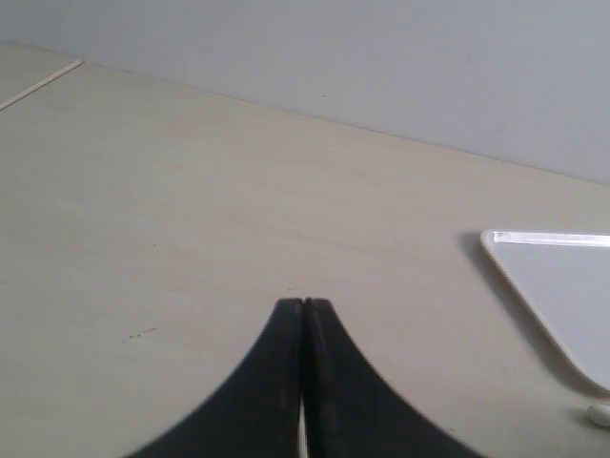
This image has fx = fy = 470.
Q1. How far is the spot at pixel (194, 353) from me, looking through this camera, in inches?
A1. It's roughly 12.4 inches from the lens.

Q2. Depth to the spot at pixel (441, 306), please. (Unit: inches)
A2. That's 15.7 inches.

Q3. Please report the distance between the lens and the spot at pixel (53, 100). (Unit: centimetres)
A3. Looks like 56.7 centimetres.

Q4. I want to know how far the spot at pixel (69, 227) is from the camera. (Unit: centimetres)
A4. Its depth is about 39.2 centimetres.

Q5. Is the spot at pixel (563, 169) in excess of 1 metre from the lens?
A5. nope

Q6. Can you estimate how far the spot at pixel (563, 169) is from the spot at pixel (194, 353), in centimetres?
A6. 59.1 centimetres or so.

